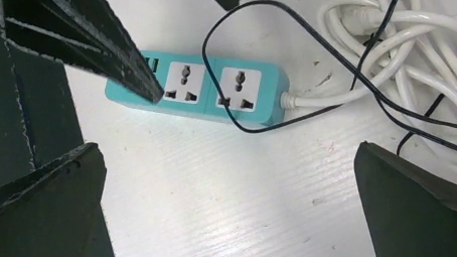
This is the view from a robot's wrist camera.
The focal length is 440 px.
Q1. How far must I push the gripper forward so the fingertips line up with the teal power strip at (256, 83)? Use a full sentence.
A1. To be level with the teal power strip at (256, 83), the gripper must still advance 14.7 centimetres.

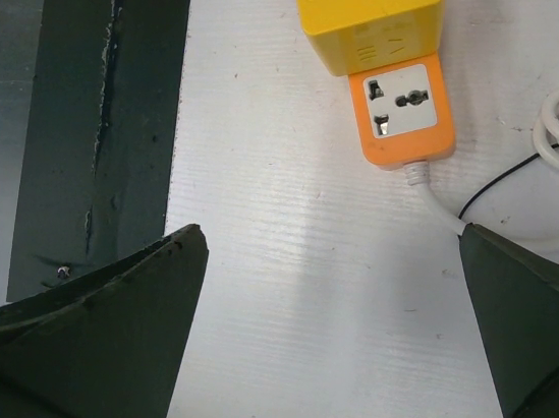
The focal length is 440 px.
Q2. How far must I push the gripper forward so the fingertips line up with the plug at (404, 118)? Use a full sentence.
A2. To be level with the plug at (404, 118), the gripper must still advance 8.8 centimetres.

